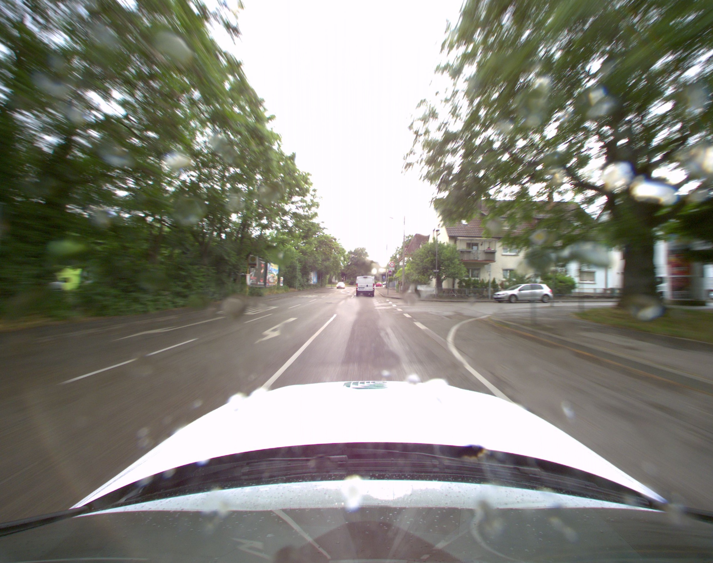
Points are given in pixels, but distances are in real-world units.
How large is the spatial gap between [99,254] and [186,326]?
4952mm

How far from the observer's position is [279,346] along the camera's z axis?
671cm

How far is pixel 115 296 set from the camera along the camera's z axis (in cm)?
1077

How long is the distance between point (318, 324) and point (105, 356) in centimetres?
582

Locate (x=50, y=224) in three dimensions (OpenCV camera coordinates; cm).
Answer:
(-922, -162, 790)

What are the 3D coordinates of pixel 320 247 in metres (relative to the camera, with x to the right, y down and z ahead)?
(-7.19, -5.60, 46.42)

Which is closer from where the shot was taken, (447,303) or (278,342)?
(278,342)

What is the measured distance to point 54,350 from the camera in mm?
6067

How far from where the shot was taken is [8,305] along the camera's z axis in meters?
7.35

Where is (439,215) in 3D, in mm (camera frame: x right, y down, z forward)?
(3204, -2625, 11001)

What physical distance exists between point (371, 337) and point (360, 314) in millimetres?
5776

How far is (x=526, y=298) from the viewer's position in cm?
1997

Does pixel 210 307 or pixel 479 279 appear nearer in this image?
pixel 210 307

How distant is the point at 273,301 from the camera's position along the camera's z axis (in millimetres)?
21136

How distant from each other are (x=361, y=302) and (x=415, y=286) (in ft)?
25.1

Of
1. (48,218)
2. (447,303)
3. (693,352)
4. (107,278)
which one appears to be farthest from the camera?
(447,303)

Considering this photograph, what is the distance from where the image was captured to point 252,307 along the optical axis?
1674 centimetres

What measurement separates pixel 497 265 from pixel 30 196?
31234mm

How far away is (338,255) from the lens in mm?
53621

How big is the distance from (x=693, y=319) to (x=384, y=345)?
30.9 feet

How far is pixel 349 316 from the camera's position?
12612 mm

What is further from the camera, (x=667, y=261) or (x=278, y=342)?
(x=667, y=261)

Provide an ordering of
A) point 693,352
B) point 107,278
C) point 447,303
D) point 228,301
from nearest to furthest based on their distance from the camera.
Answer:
point 693,352 → point 107,278 → point 228,301 → point 447,303
